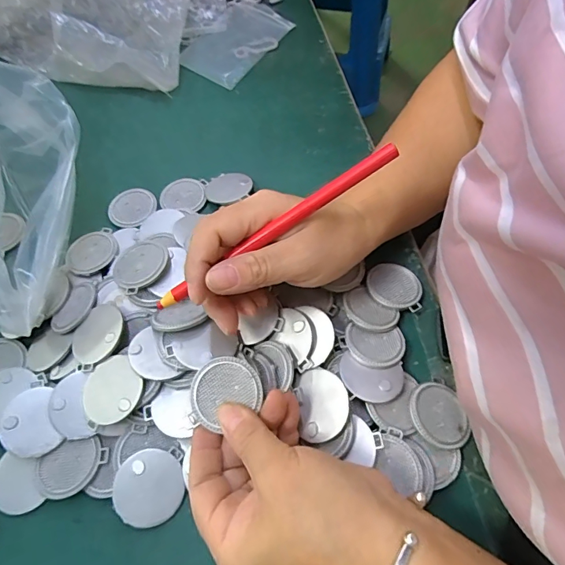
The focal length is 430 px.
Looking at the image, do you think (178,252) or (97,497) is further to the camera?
(178,252)

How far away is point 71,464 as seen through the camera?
10.82 inches

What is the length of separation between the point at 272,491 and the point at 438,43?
170.6 cm

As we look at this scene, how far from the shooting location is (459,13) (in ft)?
4.943

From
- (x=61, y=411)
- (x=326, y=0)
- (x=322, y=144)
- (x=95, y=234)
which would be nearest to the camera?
(x=61, y=411)

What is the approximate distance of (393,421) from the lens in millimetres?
276

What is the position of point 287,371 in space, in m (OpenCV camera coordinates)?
(0.003, 0.054, 0.273)

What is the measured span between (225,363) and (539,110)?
0.201 metres

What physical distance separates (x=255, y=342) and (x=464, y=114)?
21.8 centimetres

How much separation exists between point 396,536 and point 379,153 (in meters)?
0.181

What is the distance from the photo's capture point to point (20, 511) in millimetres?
270

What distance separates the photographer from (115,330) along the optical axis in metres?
0.287

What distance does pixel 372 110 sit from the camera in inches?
53.44

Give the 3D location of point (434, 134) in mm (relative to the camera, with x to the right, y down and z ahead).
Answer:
(110, -108, 300)

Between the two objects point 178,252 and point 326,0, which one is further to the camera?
point 326,0

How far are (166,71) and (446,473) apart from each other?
429 millimetres

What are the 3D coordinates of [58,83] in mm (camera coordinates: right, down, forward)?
(-245, -219, 449)

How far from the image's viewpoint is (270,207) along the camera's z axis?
9.53 inches

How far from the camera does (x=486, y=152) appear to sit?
0.212 m

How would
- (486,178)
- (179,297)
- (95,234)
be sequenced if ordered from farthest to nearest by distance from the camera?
1. (95,234)
2. (179,297)
3. (486,178)

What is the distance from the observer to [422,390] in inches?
11.21

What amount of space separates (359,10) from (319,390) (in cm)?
117.0
